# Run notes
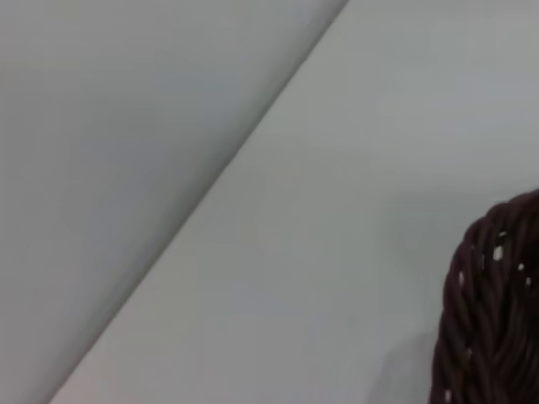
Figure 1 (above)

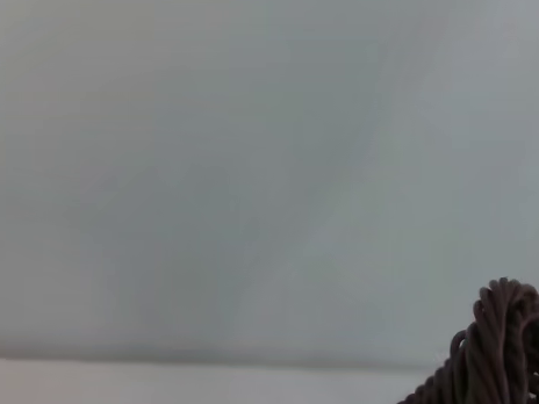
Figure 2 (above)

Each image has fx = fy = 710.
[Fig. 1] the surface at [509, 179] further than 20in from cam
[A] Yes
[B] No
B
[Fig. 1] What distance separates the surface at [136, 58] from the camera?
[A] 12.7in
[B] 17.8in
A
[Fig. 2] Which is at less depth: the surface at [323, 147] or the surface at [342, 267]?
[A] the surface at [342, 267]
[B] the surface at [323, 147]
B
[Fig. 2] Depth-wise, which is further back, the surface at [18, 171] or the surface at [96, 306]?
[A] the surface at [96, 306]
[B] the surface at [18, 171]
A
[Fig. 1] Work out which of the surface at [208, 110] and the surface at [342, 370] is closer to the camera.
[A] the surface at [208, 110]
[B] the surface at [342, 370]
B
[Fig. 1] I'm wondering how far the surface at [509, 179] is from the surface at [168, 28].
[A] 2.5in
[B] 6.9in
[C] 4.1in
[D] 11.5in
B
